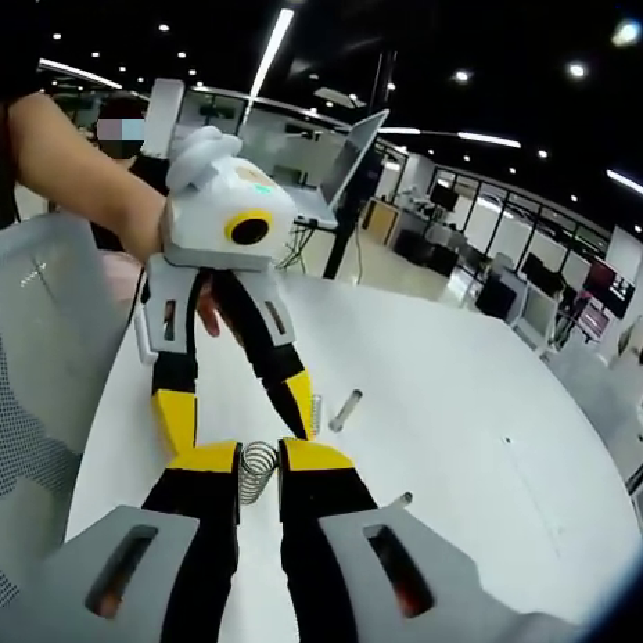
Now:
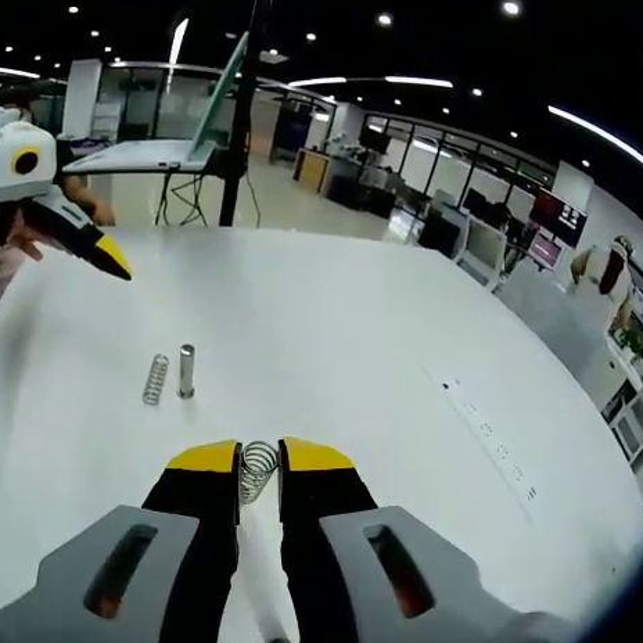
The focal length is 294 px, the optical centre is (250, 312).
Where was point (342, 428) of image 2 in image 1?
[441, 465]
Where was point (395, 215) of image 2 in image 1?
[455, 274]
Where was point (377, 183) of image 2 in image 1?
[441, 240]
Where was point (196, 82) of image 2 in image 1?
[272, 117]
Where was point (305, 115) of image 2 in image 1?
[377, 163]
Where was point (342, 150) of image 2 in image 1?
[411, 203]
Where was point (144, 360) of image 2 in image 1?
hidden
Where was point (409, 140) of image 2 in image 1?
[475, 198]
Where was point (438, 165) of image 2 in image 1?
[501, 226]
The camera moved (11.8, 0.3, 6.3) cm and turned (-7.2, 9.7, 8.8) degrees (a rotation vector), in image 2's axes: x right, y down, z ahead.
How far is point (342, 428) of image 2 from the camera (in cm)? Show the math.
In image 1: (441, 465)
Lens distortion: too large to triangulate
Depth ≈ 26.2 cm
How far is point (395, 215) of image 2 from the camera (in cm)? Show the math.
In image 1: (455, 274)
Lens distortion: too large to triangulate
Depth ≈ 495.7 cm
